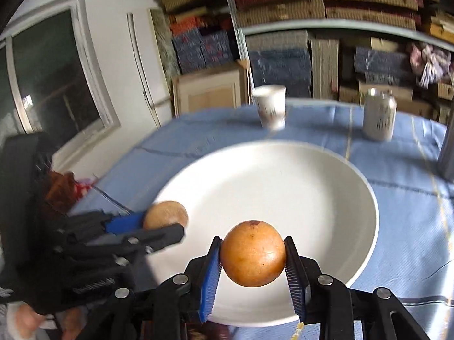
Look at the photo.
[request] Which lies at the greater depth: the paper cup located at <269, 97> or the can located at <379, 105>? Use a full sentence.
[reply] For the paper cup located at <269, 97> versus the can located at <379, 105>, the deeper object is the paper cup.
[request] What's the actual width across the round tan fruit located at <253, 255>? No need to be exact. Use a full sentence.
[reply] A grasp on the round tan fruit located at <253, 255> requires a jaw opening of about 36 millimeters.
[request] camera to the round tan fruit located at <253, 255> distance pls
No need to be exact. Use a full sentence.
[reply] The round tan fruit located at <253, 255> has a depth from the camera of 99 millimeters.
